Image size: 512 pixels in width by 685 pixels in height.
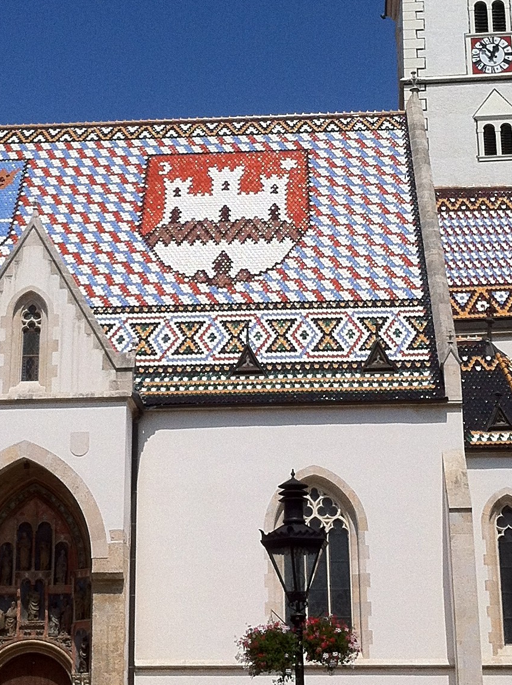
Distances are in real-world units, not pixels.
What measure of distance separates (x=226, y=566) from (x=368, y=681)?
361 centimetres

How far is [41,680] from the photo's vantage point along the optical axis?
28.9m

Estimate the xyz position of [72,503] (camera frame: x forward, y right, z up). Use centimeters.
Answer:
(2922, -382, -335)

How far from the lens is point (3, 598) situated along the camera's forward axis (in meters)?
29.2

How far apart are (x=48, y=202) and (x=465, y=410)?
38.5 feet

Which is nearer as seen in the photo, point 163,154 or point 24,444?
point 24,444

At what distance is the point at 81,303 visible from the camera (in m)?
29.4

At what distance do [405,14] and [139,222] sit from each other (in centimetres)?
1775

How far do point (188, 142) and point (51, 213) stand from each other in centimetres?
435

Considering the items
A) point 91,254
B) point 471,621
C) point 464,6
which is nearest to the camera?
point 471,621

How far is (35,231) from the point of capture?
30.3 meters

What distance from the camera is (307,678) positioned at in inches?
1105

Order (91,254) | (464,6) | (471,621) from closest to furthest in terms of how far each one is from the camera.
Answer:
(471,621)
(91,254)
(464,6)

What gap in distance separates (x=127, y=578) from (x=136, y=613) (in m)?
1.17

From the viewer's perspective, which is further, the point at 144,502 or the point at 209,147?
the point at 209,147

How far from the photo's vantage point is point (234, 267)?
33.0 metres

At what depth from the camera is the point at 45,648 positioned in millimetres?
28866

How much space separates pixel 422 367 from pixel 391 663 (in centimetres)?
618

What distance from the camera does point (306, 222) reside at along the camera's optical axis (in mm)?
33964

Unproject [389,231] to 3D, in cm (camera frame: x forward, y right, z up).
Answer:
(3379, 325, 271)

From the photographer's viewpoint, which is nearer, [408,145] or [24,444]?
[24,444]

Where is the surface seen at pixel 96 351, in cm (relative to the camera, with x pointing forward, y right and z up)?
(2911, -333, -18)

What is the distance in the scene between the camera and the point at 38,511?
97.3 ft
